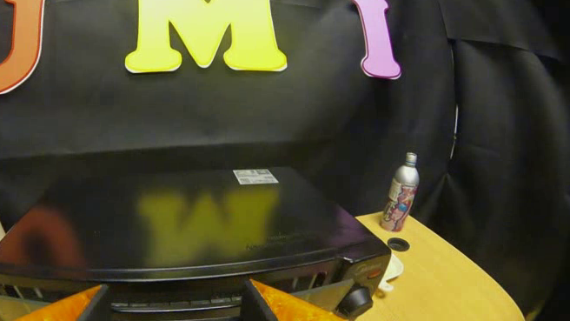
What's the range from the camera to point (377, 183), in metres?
0.748 m
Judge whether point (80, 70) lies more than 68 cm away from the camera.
Nope
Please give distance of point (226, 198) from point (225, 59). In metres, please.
0.359 m
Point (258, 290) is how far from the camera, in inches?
5.2 in
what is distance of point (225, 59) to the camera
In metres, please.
0.492 m
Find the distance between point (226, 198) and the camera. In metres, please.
0.247 m
